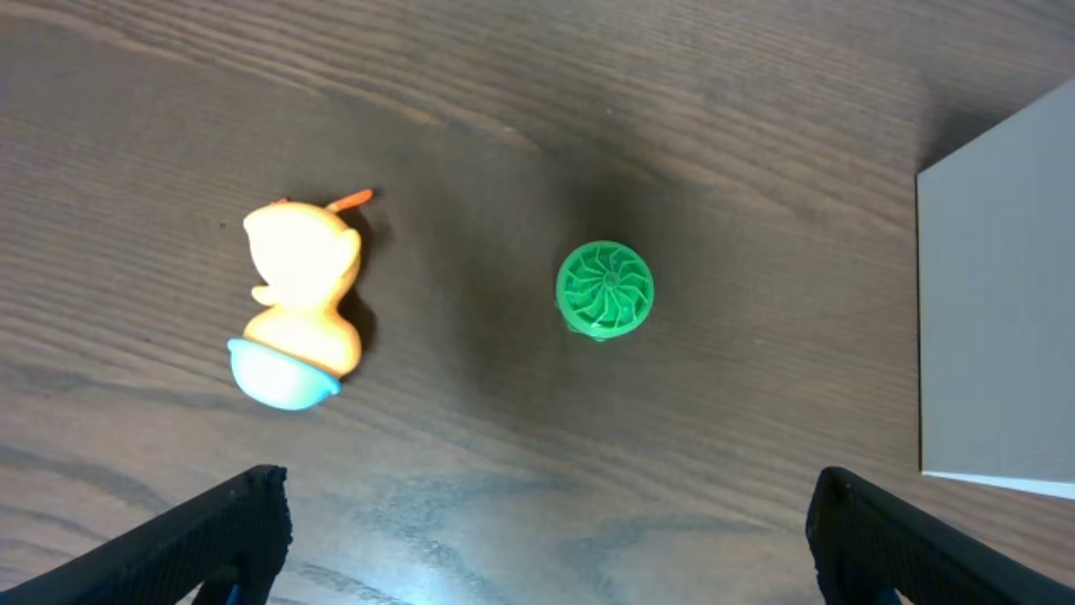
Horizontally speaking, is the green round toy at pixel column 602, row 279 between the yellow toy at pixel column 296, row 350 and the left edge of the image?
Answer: No
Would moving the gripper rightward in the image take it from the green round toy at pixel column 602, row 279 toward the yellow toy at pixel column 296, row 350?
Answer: No
